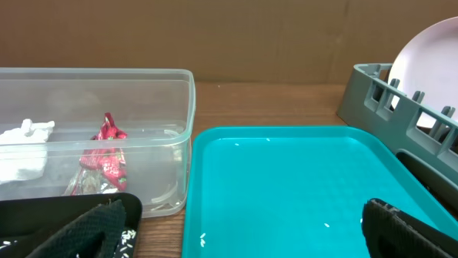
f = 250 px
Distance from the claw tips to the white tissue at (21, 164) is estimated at 22.8 centimetres.
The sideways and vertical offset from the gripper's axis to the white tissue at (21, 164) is 19.4 centimetres left and 5.7 centimetres down.
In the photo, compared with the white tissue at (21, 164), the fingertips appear lower.
